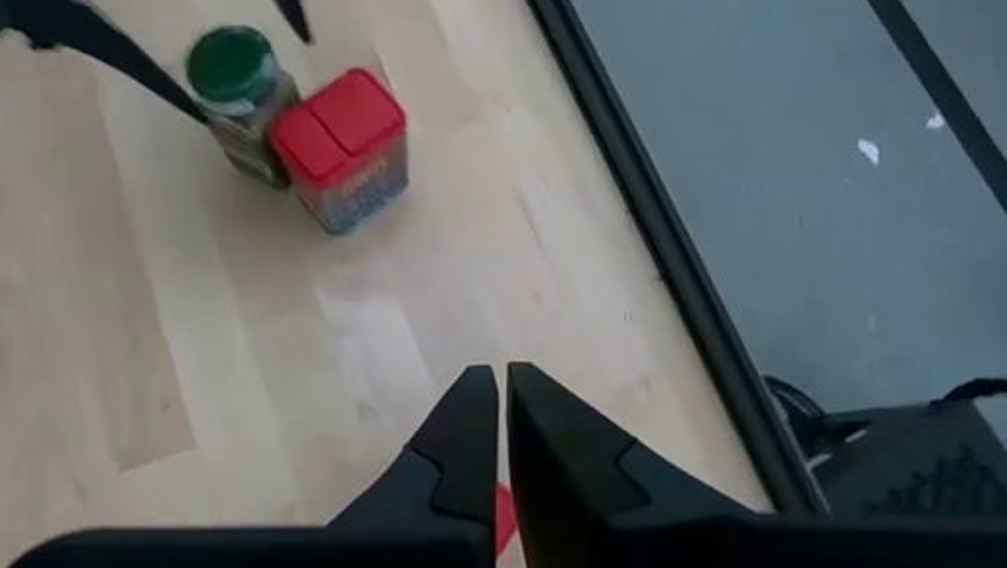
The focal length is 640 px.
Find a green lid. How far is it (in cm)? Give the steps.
Pixel: (234, 67)
Endpoints: (202, 97), (264, 36)
Size in the image = √((264 − 202)² + (97 − 36)²) = 87 px
Physical size ≈ 4.3 cm
Distance = focal length × physical size ÷ size in the image = 640 × 4.3 ÷ 87 = 31.6 cm
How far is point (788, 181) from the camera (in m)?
1.320
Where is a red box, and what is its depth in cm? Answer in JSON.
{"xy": [338, 136], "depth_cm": 32.9}
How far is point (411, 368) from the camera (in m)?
0.381
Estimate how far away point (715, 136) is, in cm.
134.2
